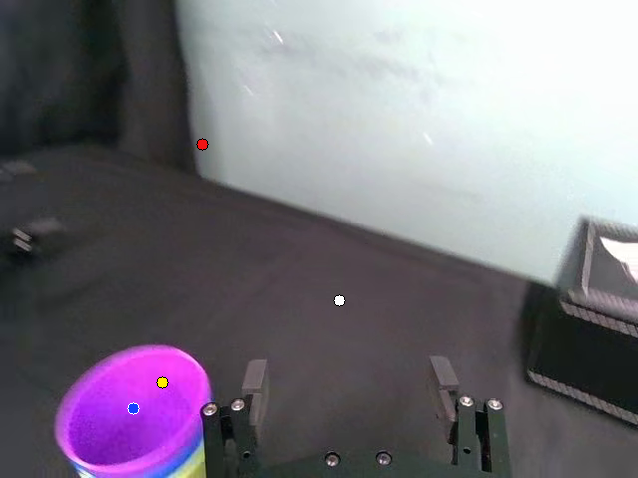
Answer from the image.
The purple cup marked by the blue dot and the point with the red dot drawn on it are 90.2 cm apart.
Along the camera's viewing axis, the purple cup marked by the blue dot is 21.7 cm out.
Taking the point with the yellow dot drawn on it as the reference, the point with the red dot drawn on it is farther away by 80.1 cm.
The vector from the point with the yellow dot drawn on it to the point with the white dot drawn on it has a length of 21.2 cm.
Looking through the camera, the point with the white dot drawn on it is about 40.2 cm away.
